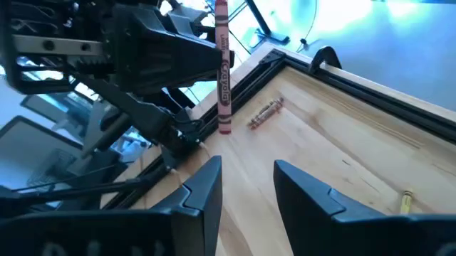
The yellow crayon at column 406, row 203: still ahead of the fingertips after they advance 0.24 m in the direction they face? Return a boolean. False
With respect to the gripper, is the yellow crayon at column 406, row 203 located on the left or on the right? That's right.
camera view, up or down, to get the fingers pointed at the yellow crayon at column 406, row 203 Shift down, then it points at the yellow crayon at column 406, row 203.
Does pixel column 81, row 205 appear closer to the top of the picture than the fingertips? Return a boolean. False.
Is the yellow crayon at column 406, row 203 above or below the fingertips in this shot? In the shot, the yellow crayon at column 406, row 203 is below the fingertips.
